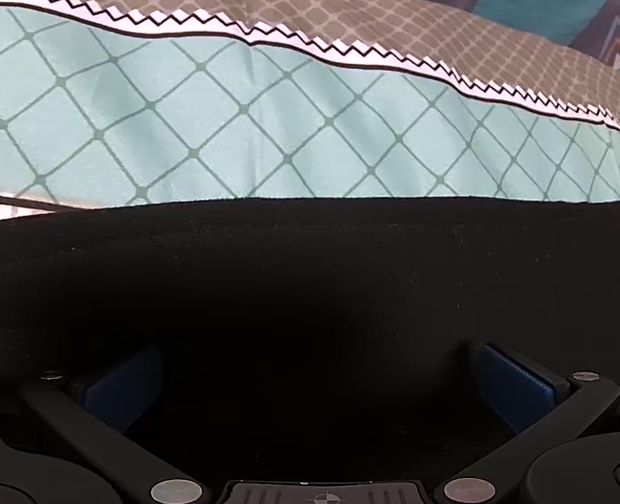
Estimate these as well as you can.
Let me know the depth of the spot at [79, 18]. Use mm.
About 170mm from the camera.
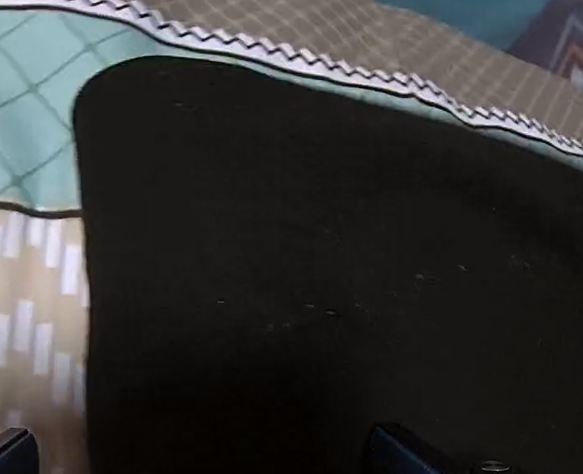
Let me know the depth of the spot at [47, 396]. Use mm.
About 165mm from the camera.
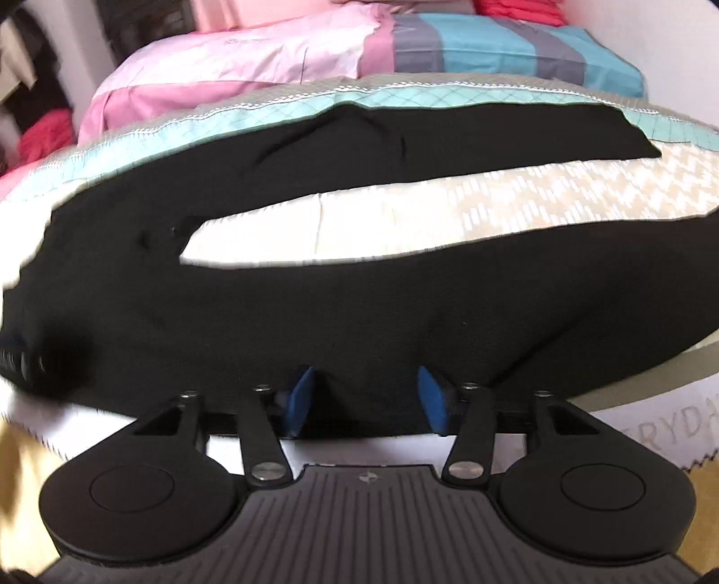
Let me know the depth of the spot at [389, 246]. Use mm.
About 232mm from the camera.
